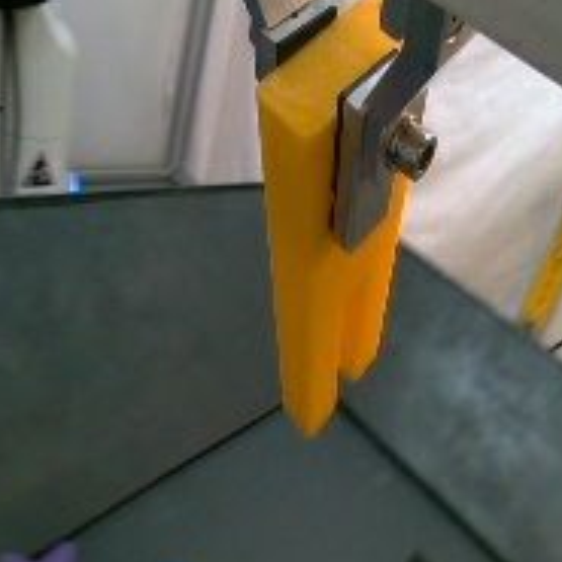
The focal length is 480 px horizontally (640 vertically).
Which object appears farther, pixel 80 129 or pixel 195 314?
pixel 80 129

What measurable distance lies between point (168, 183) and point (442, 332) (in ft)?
2.221

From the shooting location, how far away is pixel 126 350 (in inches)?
17.64

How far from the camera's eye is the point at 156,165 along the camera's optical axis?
112.5 centimetres

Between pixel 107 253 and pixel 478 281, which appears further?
pixel 478 281

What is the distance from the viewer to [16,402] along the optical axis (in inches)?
14.68

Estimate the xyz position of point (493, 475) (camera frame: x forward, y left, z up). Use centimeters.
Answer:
(56.0, -25.5, -17.5)

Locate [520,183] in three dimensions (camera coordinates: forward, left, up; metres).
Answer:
(0.675, -0.347, 0.106)

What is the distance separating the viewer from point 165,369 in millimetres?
477

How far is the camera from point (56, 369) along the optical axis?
39.9 cm

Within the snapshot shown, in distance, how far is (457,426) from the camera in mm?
590

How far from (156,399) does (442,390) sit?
1.187ft

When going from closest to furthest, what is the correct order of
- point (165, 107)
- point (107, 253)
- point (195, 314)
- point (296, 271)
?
1. point (296, 271)
2. point (107, 253)
3. point (195, 314)
4. point (165, 107)

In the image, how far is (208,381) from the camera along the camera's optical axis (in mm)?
515

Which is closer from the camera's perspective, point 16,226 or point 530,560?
point 16,226

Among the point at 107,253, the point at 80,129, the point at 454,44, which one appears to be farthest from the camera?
the point at 80,129

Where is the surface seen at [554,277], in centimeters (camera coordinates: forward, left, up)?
(63.8, -37.5, 0.3)

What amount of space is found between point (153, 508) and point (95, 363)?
0.114 metres

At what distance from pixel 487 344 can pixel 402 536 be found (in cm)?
22.8

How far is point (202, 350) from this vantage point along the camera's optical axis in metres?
0.514

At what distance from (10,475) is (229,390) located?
0.747 feet

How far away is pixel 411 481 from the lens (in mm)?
585

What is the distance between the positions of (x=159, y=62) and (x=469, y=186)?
689mm
